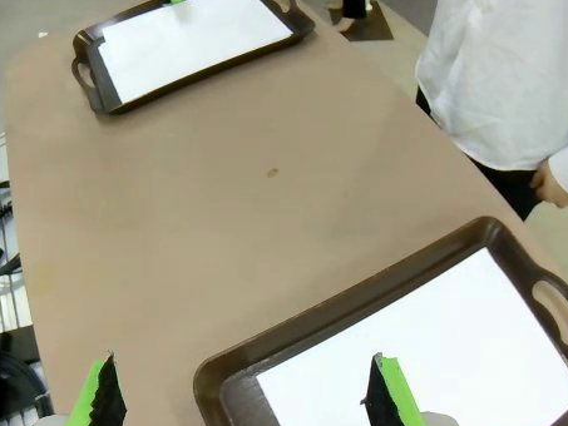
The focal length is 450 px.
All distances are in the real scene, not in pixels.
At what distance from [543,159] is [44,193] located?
2.589ft

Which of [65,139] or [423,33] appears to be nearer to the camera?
[65,139]

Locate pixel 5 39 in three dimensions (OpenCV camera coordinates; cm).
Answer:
(-184.5, -120.3, 248.6)

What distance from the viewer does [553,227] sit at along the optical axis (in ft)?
4.907

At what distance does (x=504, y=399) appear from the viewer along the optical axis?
0.402 m

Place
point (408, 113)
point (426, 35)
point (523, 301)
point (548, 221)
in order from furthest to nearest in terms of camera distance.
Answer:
point (426, 35) > point (548, 221) > point (408, 113) > point (523, 301)

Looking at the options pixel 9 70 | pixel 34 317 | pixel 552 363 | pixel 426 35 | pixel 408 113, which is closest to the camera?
pixel 552 363

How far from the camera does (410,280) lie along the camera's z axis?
1.583 ft

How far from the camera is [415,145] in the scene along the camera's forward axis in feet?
1.945

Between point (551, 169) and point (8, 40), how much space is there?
310.3 cm

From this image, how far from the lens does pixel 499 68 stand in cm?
59.4

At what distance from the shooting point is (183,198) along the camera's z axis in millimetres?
571

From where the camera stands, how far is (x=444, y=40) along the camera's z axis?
0.676 m

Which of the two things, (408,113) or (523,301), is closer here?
(523,301)

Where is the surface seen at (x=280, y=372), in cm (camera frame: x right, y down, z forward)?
(-0.2, 16.2, 43.9)

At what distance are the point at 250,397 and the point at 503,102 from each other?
549 millimetres

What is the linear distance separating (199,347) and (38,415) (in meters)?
0.316

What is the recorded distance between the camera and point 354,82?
0.668 metres

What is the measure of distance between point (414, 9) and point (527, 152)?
74.93 inches

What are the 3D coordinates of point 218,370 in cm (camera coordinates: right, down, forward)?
(-6.3, 15.7, 42.9)

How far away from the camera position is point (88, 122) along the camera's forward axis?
0.670m

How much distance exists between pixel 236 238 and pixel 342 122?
9.03 inches

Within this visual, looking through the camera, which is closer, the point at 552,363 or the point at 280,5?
the point at 552,363
